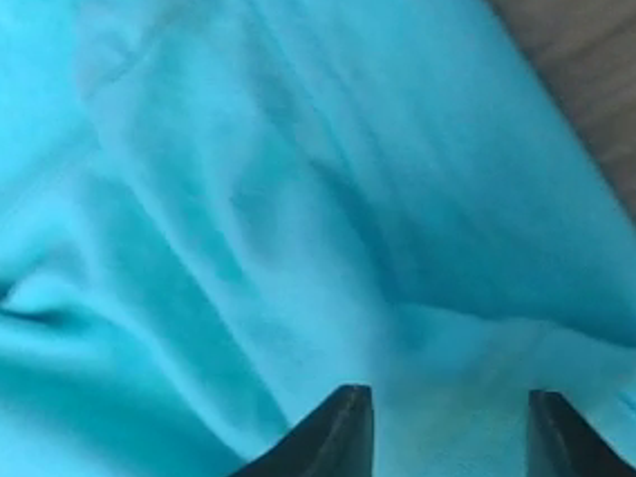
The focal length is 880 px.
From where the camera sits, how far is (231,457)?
20.7 cm

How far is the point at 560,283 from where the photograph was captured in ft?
0.526

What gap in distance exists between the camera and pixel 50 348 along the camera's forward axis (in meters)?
0.218

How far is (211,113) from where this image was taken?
0.590ft

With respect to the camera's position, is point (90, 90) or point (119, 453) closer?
point (90, 90)

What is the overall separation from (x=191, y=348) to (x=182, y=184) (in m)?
0.037

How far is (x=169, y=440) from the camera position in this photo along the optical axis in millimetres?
210

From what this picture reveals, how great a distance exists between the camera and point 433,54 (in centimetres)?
16.0

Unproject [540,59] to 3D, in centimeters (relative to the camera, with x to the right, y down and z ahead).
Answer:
(4.0, -3.2, 15.5)

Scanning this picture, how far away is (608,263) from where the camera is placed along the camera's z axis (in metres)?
0.155

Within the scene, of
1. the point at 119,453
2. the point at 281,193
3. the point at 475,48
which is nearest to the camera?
the point at 475,48

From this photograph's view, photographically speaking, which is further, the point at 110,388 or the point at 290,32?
the point at 110,388

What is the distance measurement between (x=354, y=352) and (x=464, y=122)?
5.0 cm

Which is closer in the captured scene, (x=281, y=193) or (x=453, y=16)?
(x=453, y=16)

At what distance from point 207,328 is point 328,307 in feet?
0.114

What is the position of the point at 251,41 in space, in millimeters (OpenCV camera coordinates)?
(-12, -37, 172)

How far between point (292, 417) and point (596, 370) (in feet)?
0.224

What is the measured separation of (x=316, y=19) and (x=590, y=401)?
0.087m

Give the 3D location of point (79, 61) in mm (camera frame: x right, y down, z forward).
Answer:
(-46, -34, 183)

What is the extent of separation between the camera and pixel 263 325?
0.187 meters

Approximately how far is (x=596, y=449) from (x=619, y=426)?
6.0 centimetres

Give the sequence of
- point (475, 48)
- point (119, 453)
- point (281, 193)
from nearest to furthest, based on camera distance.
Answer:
point (475, 48), point (281, 193), point (119, 453)

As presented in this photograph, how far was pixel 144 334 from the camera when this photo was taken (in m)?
0.199
